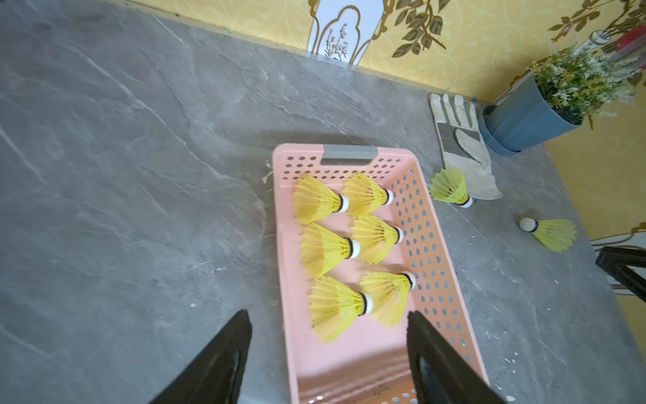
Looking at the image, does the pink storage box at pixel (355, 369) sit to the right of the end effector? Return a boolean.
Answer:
True
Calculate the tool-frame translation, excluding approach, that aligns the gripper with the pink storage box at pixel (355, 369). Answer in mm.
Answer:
39 to the right, 221 down
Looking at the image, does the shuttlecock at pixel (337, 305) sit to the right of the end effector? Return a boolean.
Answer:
True
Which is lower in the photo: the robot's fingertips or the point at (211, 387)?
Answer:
The point at (211, 387)
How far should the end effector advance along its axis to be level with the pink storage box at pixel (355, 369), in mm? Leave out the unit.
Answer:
97
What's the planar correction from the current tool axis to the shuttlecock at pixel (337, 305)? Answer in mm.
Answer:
15 to the right, 132 down
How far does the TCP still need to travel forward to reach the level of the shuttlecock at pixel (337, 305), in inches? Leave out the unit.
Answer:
4.5
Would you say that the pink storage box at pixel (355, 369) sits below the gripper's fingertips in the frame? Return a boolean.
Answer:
True
